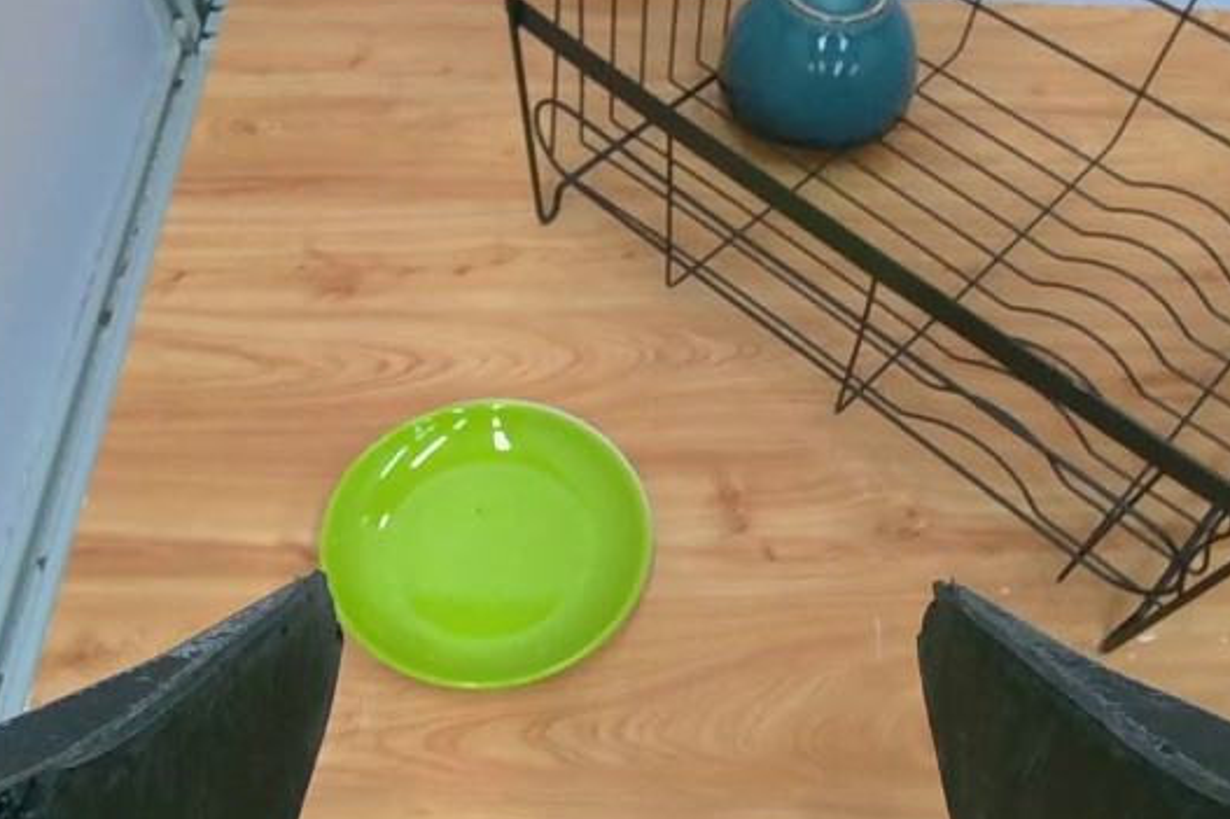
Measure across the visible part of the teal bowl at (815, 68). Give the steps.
Real span ≈ 11.3 cm
Edge pixels: (724, 52), (916, 52)
Span in pixels = 916 − 724 = 192 px
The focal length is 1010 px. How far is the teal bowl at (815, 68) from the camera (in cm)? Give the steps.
Distance = focal length × real span ÷ span in pixels = 1010 × 11.3 ÷ 192 = 59.4 cm
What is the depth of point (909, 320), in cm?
57.4
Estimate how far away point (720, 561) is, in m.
0.495
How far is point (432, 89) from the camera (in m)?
0.654
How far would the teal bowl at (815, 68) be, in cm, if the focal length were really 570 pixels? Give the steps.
Distance = focal length × real span ÷ span in pixels = 570 × 11.3 ÷ 192 = 33.5 cm
